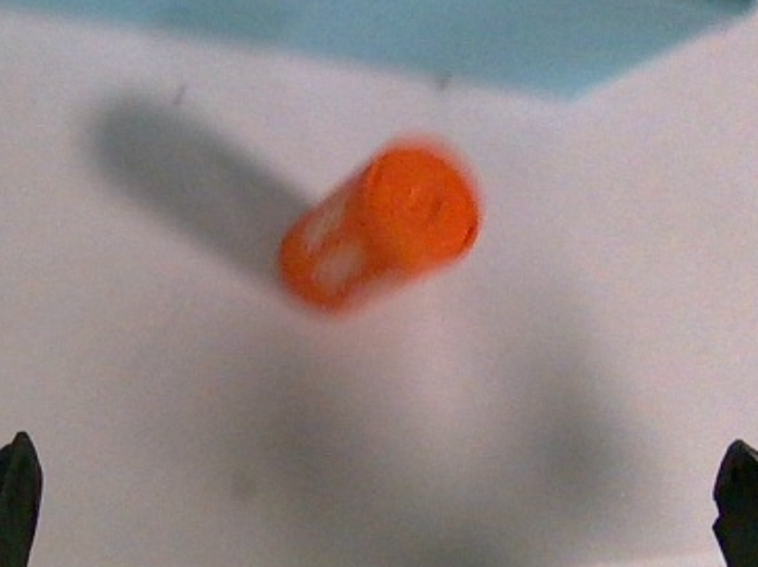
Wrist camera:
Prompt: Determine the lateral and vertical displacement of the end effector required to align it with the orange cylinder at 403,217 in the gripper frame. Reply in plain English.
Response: Move the gripper 3.1cm to the right and 5.2cm down.

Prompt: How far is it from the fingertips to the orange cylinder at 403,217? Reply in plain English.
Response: approx 18.2cm

